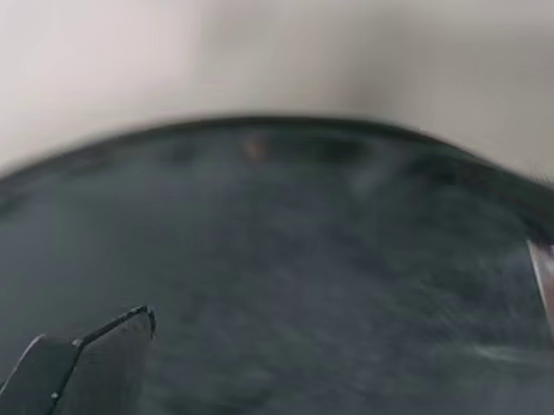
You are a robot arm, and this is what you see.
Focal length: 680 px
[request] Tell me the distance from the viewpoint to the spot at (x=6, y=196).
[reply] Roughly 7.5 in
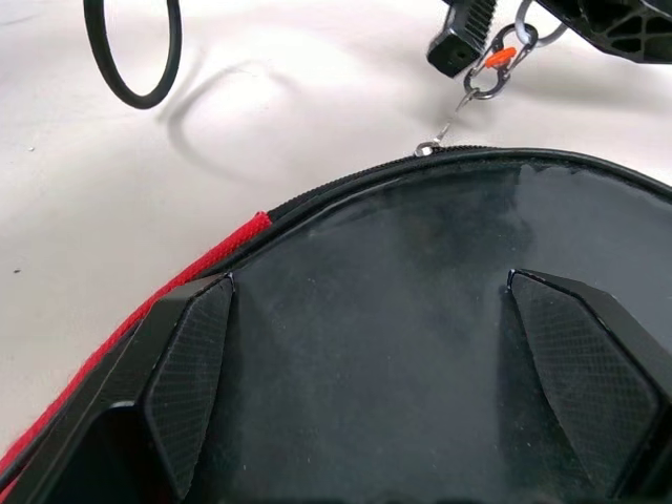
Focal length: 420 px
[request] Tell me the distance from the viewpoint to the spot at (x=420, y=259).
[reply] Roughly 4.2 in
